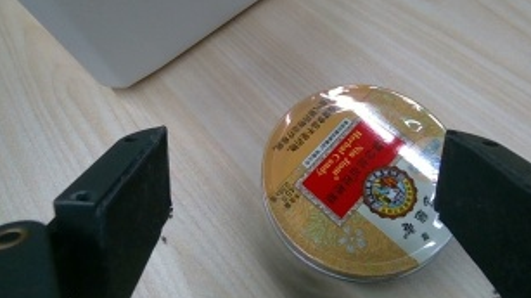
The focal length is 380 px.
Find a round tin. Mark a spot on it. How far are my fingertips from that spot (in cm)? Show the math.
Where the fingertips would meet: at (295, 143), depth ≈ 11.2 cm
Round tin: at (353, 151), depth ≈ 13.5 cm
Forward = object depth − fingertip depth = 13.5 − 11.2 = 2.3 cm
Right of the fingertips ≈ 2.3 cm
Down from the fingertips ≈ 0.4 cm
Total distance = √(forward² + right² + down²) = √(2.3² + 2.3² + 0.4²) = 3.3 cm
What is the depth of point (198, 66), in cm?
18.8
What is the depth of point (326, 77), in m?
0.179
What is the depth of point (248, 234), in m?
0.149
